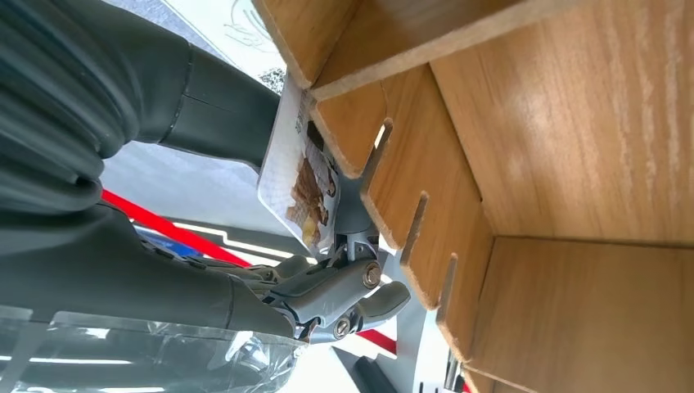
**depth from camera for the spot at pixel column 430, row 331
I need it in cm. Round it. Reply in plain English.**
From the lens, the spot at pixel column 430, row 331 is about 122 cm away.

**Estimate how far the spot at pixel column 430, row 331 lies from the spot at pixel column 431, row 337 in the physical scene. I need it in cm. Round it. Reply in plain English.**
The spot at pixel column 431, row 337 and the spot at pixel column 430, row 331 are 2 cm apart.

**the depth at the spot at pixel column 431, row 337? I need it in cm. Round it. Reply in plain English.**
In this image, the depth of the spot at pixel column 431, row 337 is roughly 122 cm.

